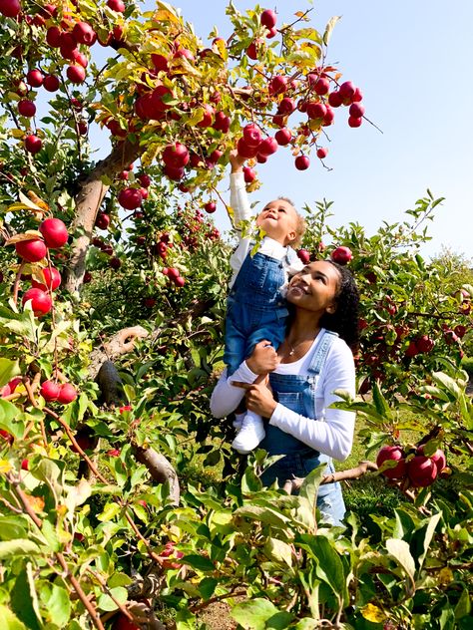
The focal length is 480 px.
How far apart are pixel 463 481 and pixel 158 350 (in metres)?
2.20

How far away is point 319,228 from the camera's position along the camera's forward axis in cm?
347

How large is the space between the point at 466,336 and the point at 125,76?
1486mm

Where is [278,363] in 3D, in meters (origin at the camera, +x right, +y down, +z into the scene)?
(0.18, 0.21, 2.05)

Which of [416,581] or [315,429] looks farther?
[315,429]

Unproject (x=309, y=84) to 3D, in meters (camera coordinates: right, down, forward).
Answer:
(0.30, -0.94, 1.95)

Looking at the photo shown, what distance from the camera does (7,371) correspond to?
0.82m

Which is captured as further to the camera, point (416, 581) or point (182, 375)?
point (182, 375)

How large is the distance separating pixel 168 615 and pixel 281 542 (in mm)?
2493

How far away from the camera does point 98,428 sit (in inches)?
62.7

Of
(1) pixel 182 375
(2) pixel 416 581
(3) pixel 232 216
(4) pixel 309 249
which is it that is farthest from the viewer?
(4) pixel 309 249

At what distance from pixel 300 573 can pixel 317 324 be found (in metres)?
1.55

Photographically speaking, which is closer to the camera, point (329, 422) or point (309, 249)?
point (329, 422)

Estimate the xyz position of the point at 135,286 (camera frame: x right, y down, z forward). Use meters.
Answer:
(-0.85, -0.24, 4.00)

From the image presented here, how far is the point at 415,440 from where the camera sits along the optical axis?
21.9 feet

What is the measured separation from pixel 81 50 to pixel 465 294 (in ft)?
8.68

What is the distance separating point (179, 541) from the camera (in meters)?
1.26

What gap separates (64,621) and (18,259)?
9.35ft

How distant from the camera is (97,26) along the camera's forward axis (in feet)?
6.36

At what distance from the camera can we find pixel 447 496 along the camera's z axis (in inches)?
48.6

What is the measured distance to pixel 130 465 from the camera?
52.7 inches

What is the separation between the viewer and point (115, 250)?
357 cm

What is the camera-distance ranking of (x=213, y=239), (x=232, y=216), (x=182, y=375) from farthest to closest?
1. (x=213, y=239)
2. (x=182, y=375)
3. (x=232, y=216)
